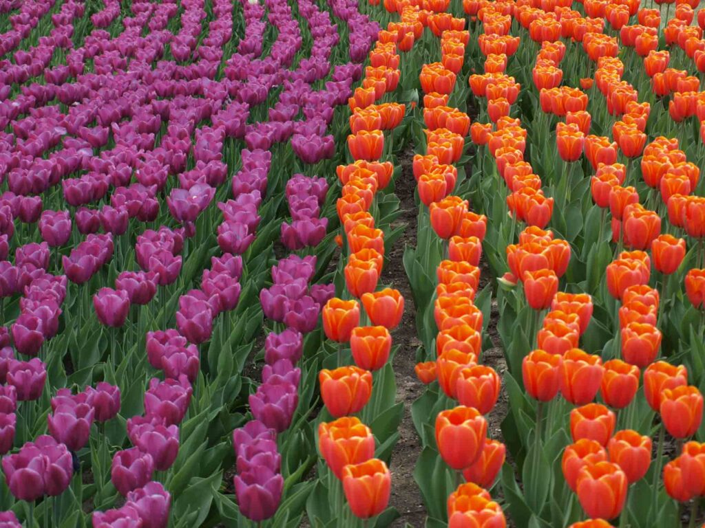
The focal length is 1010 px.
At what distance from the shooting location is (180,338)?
265 centimetres

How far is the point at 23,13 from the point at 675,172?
17.1 feet

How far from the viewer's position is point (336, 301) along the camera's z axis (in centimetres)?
262

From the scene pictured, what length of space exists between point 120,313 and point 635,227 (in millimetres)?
1551

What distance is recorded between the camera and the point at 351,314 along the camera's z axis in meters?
2.60

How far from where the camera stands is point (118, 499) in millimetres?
2631

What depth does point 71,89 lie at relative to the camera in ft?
17.0

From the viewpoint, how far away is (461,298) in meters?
2.51

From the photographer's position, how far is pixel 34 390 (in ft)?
8.43

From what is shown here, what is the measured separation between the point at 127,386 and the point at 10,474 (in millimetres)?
892

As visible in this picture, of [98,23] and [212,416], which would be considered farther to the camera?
[98,23]

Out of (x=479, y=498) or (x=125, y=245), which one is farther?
(x=125, y=245)

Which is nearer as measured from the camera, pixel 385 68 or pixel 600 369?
pixel 600 369

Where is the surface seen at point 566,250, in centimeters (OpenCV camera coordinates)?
(60, -4, 283)

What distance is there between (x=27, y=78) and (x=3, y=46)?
0.76 m

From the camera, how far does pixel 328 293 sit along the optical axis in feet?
9.68

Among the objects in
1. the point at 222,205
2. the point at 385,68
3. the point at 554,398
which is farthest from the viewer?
the point at 385,68

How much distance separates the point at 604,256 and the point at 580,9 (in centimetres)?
482

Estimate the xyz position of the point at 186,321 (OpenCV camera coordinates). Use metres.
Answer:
(-0.46, 0.16, 2.79)

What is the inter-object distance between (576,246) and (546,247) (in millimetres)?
1080

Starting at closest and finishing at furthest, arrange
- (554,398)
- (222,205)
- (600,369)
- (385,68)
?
(600,369) < (554,398) < (222,205) < (385,68)

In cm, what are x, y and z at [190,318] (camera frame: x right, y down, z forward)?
(-45, 15, 281)

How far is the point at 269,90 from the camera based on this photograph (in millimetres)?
5609
